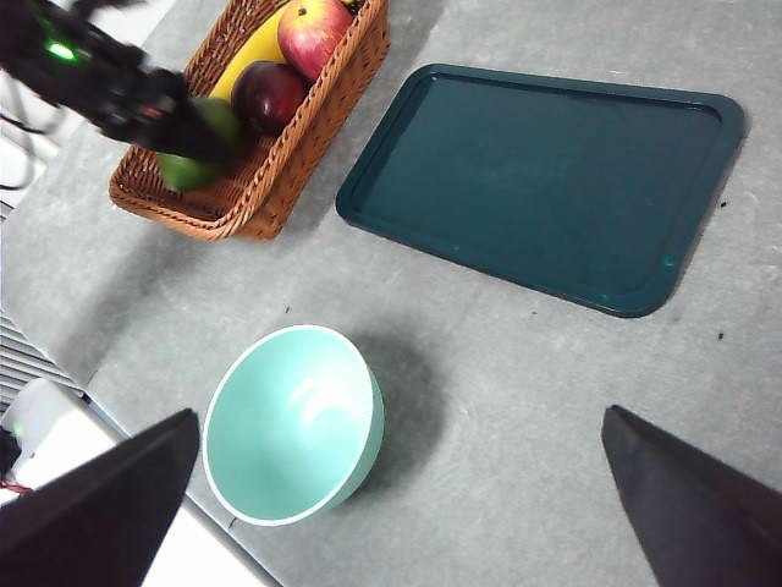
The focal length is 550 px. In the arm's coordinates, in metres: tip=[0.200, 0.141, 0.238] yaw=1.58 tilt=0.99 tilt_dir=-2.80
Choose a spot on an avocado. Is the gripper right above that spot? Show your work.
Avocado: pixel (182, 169)
Where the gripper would land: (584, 542)
Gap right in the picture ~ -0.279 m
Gap up in the picture ~ 0.305 m
Picture right, in the arm's axes = (cos(yaw), sin(yaw)) = (cos(1.58), sin(1.58)) = (-0.009, 1.000)
Picture up, in the arm's axes = (-sin(yaw), cos(yaw)) = (-1.000, -0.009)
Move = gap right * picture right + gap up * picture up = -0.279 * (-0.009, 1.000) + 0.305 * (-1.000, -0.009) = (-0.302, -0.282) m
Target = tip + move = (0.200, 0.141) + (-0.302, -0.282) = (-0.102, -0.141) m
Distance to move = sqrt((-0.302)**2 + (-0.282)**2) = 0.413 m
Lined up (within 0.02 m)? 0.413 >= 0.02, so no
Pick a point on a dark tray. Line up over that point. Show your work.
Dark tray: pixel (549, 184)
Where the gripper would land: (584, 542)
Gap right in the picture ~ 0.017 m (measured parallel to the ground, though from here the point appears left of the landing spot)
Gap up in the picture ~ 0.228 m
Picture right, in the arm's axes = (cos(yaw), sin(yaw)) = (cos(1.58), sin(1.58)) = (-0.009, 1.000)
Picture up, in the arm's axes = (-sin(yaw), cos(yaw)) = (-1.000, -0.009)
Move = gap right * picture right + gap up * picture up = 0.017 * (-0.009, 1.000) + 0.228 * (-1.000, -0.009) = (-0.228, 0.015) m
Target = tip + move = (0.200, 0.141) + (-0.228, 0.015) = (-0.028, 0.156) m
Distance to move = sqrt((-0.228)**2 + 0.015**2) = 0.228 m
Already lined up (within 0.02 m)? 0.228 >= 0.02, so no
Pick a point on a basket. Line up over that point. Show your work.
Basket: pixel (262, 195)
Where the gripper would land: (584, 542)
Gap right in the picture ~ -0.188 m
Gap up in the picture ~ 0.245 m
Picture right, in the arm's axes = (cos(yaw), sin(yaw)) = (cos(1.58), sin(1.58)) = (-0.009, 1.000)
Picture up, in the arm's axes = (-sin(yaw), cos(yaw)) = (-1.000, -0.009)
Move = gap right * picture right + gap up * picture up = -0.188 * (-0.009, 1.000) + 0.245 * (-1.000, -0.009) = (-0.243, -0.190) m
Target = tip + move = (0.200, 0.141) + (-0.243, -0.190) = (-0.043, -0.049) m
Distance to move = sqrt((-0.243)**2 + (-0.190)**2) = 0.308 m
Already lined up (within 0.02 m)? 0.308 >= 0.02, so no
